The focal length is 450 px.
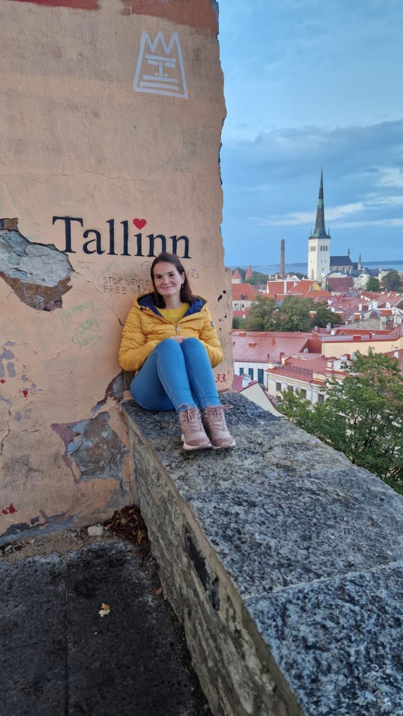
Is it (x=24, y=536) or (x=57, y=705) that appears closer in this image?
(x=57, y=705)

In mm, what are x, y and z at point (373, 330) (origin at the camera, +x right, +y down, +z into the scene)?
(9284, -1472, 24281)

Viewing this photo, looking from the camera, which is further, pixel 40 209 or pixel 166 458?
pixel 40 209

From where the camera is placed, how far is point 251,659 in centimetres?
78

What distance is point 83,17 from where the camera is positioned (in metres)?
1.70

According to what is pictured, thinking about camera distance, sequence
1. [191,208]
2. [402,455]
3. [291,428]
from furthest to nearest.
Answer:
[402,455] > [191,208] > [291,428]

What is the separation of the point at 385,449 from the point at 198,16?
10.2m

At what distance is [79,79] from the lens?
5.64ft

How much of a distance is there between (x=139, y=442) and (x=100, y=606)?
569 millimetres

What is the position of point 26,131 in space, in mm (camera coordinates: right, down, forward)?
(-647, -837, 1668)

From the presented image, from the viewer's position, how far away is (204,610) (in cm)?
106

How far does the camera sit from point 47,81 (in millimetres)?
1676

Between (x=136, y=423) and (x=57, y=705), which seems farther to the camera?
(x=136, y=423)

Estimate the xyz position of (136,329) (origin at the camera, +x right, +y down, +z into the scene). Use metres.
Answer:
(-0.26, -0.11, 1.83)

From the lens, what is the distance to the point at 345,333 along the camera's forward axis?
24.9m

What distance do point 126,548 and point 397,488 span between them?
9.19 meters

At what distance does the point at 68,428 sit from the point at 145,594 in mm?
727

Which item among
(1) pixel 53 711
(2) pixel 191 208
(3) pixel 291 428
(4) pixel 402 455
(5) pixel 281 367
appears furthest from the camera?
(5) pixel 281 367

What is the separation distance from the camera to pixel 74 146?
174cm

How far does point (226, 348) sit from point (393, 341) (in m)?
19.3

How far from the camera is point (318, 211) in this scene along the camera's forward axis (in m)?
79.5

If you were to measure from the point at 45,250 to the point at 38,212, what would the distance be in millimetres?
139

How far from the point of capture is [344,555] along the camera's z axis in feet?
2.96
